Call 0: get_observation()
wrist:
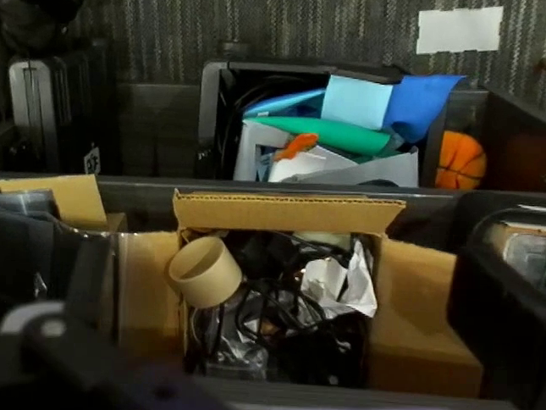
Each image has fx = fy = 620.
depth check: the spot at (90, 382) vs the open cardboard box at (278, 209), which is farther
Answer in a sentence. The open cardboard box at (278, 209) is more distant.
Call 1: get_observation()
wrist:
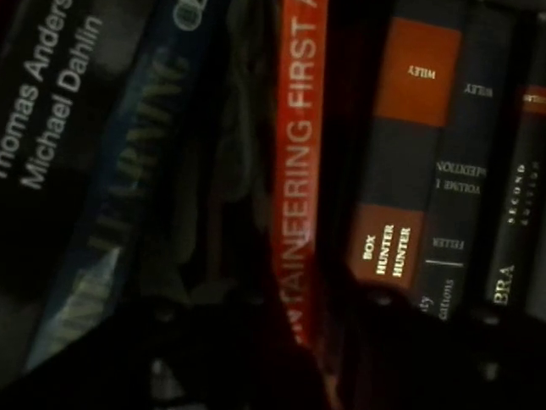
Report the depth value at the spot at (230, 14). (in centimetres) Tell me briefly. About 18 centimetres.
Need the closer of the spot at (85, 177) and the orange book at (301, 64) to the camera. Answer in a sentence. The orange book at (301, 64) sits closer.
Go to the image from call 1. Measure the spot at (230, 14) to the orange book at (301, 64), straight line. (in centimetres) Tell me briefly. Roughly 6 centimetres in a straight line.
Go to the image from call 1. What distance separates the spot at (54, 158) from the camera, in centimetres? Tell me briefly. Somewhere near 16 centimetres.
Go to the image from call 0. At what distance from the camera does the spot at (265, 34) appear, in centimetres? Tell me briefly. 131 centimetres from the camera.
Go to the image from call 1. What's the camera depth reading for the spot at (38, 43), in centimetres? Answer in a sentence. I'd estimate 15 centimetres.
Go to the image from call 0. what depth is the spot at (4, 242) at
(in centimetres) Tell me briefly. Estimated at 70 centimetres.
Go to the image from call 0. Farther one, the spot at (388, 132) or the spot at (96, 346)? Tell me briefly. The spot at (388, 132), I'd say.
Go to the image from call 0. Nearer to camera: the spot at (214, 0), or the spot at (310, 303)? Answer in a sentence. The spot at (310, 303) sits closer.
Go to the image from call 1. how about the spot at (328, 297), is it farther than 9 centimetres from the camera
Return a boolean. true
